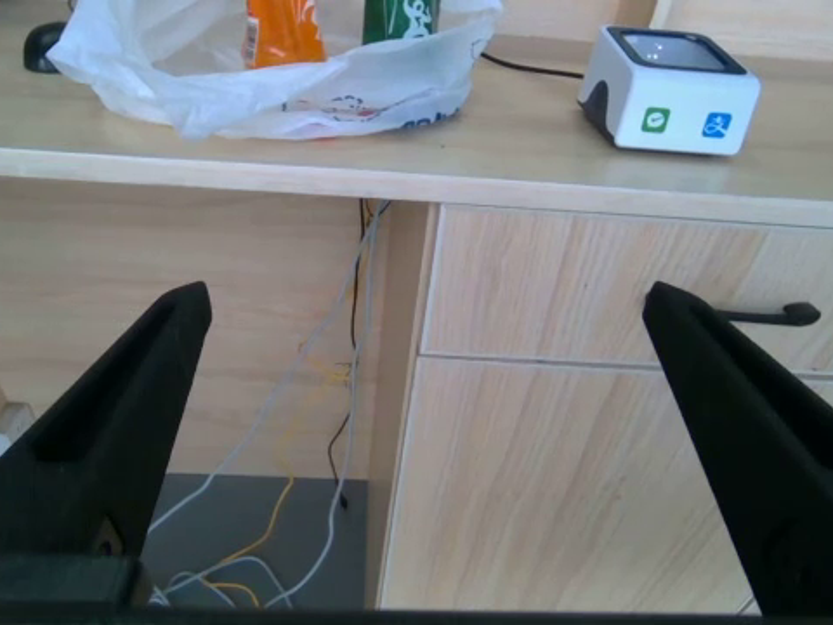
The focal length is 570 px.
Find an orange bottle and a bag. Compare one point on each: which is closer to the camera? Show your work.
Orange bottle: at (283, 32), depth: about 44.1 cm
Bag: at (144, 78), depth: about 31.0 cm
Depths: 31.0 < 44.1
Closer to the camera: bag
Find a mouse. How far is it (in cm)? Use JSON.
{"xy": [33, 59], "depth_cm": 47.9}
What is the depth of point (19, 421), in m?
1.13
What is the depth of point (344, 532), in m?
1.19
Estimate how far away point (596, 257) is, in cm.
40.1
